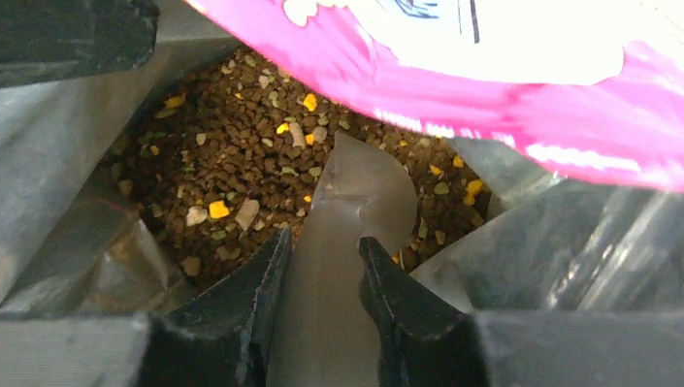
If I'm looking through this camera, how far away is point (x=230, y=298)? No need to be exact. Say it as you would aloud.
nine centimetres
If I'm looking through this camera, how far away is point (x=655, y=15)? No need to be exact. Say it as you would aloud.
thirty-two centimetres
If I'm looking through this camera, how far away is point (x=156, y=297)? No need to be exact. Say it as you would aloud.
twenty-two centimetres
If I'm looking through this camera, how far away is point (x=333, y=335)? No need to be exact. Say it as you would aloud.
ten centimetres
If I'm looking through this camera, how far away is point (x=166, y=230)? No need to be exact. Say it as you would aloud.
twenty-five centimetres
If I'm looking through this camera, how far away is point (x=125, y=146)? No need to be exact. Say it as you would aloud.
twenty-seven centimetres
